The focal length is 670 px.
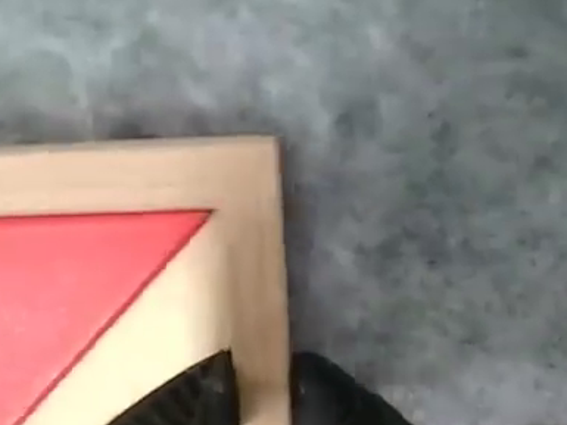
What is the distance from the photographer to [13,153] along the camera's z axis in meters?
0.105

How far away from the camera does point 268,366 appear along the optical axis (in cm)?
11.3

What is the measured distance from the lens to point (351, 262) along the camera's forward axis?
11.5cm

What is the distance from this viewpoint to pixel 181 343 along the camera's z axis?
121 mm

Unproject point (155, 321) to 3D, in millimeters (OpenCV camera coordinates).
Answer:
(-23, 20, 120)

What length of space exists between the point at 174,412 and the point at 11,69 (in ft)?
0.200

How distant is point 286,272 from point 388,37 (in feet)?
0.133

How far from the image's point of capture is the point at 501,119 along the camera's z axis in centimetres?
10.7

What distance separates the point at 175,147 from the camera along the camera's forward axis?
10.4 centimetres

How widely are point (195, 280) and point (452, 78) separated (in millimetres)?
54

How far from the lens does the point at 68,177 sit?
4.16 inches

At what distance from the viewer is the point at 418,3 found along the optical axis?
0.103 metres

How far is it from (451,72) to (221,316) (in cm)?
5.6

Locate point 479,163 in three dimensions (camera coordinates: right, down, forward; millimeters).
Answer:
(32, -8, 109)

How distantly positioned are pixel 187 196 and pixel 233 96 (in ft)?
0.058

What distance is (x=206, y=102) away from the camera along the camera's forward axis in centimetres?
10.9

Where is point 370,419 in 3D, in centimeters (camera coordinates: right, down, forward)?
(1.4, 3.3, 10.4)
